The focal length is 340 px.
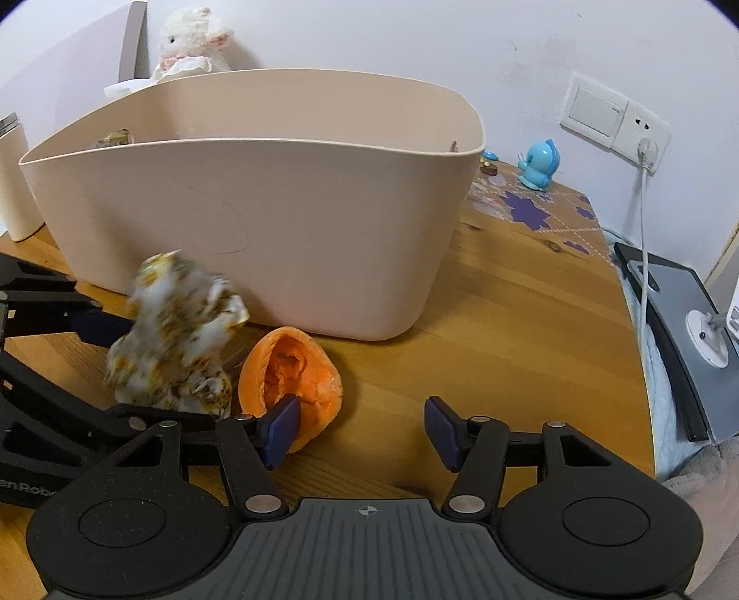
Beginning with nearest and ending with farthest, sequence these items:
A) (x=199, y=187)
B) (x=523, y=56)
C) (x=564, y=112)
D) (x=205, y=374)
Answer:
(x=199, y=187)
(x=205, y=374)
(x=523, y=56)
(x=564, y=112)

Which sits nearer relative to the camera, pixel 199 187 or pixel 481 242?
pixel 199 187

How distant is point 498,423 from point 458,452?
0.015 metres

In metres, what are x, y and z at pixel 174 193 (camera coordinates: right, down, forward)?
(-0.080, -0.055, 0.121)

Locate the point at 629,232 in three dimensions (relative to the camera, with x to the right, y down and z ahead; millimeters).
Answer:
(436, -150, 434)

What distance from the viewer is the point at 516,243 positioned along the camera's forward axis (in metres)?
0.295

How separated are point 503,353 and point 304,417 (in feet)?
0.432

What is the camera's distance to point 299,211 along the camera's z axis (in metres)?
0.124

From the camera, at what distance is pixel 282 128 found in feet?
0.918

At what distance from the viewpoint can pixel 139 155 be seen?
106 millimetres

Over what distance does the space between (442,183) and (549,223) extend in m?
0.288

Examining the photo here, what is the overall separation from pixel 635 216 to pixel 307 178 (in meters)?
0.559

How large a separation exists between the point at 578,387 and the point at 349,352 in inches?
5.97

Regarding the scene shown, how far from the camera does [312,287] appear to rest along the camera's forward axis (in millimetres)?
158

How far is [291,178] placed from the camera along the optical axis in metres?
0.113

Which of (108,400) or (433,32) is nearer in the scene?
(108,400)

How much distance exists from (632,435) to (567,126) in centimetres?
42.4

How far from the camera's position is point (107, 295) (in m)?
0.206

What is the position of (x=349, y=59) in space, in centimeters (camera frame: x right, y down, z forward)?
(-2.4, -39.9, 40.9)

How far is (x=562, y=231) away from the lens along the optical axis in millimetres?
327

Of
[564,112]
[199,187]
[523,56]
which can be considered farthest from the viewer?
[564,112]

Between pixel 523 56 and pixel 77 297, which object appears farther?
pixel 523 56

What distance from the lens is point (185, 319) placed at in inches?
5.12
